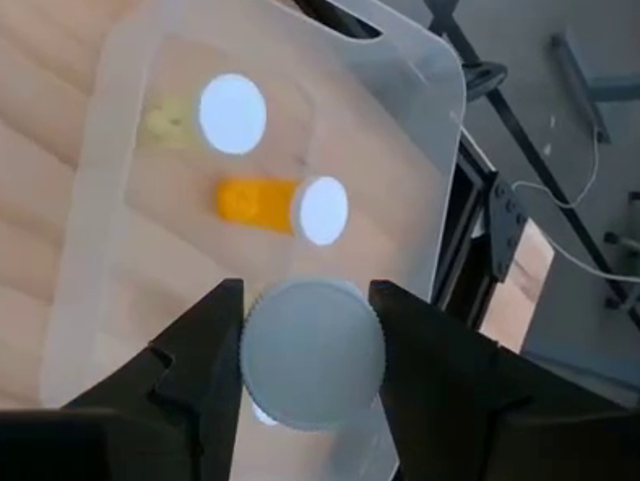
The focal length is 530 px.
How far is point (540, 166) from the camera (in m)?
2.191
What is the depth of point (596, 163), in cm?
243.6
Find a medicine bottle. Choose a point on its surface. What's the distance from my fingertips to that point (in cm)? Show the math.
Where the fingertips would meet: pixel (313, 299), depth ~ 10.9 cm
Medicine bottle: pixel (312, 353), depth ~ 9.2 cm
Ahead = object depth - fingertip depth = 9.2 - 10.9 = -1.7 cm
Right of the fingertips ~ -0.2 cm
Down from the fingertips ~ 0.7 cm
Straight-line distance = sqrt(ahead**2 + right**2 + down**2) = sqrt((-1.7)**2 + (-0.2)**2 + 0.7**2) = 1.8 cm
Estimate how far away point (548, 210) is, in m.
2.226
